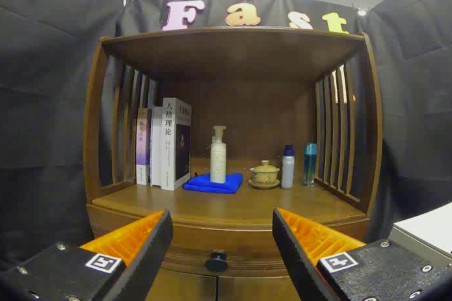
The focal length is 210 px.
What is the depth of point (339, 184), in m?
0.454
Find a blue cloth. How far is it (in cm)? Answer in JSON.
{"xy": [199, 184], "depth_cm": 54.4}
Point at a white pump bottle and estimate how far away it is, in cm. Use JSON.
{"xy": [217, 148], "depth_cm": 59.4}
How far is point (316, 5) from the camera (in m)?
1.210
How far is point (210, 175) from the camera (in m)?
0.600
